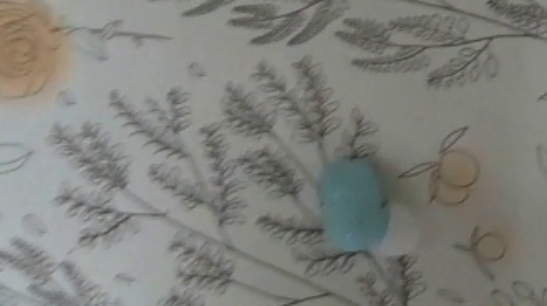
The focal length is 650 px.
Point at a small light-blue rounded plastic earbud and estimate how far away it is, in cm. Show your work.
Pixel: (355, 215)
Endpoints: (349, 159), (360, 249)
Size in the image = sqrt((360 - 349)**2 + (249 - 159)**2) = 91 px
Actual size ~ 2.1 cm
Depth = focal length * actual size / size in the image = 650 * 2.1 / 91 = 15.0 cm
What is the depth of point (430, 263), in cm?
15.8
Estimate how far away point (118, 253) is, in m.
0.174
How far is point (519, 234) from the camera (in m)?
0.153
